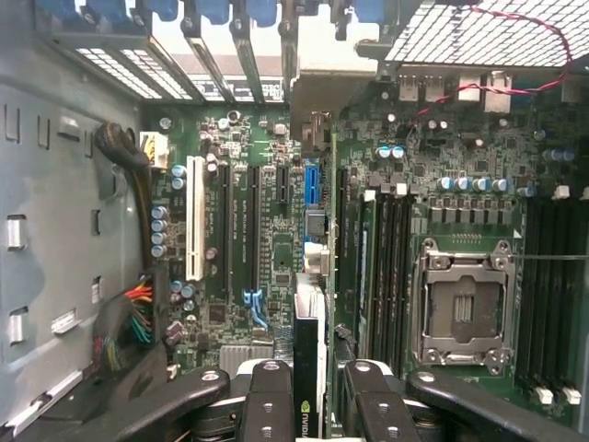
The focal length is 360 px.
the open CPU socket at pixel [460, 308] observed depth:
26.7 centimeters
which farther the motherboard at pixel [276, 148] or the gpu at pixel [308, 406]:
The motherboard
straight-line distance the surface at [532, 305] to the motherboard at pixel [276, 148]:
22.3 centimeters
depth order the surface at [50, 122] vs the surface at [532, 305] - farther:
The surface at [532, 305]
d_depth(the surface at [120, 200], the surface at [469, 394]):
14.0 centimeters
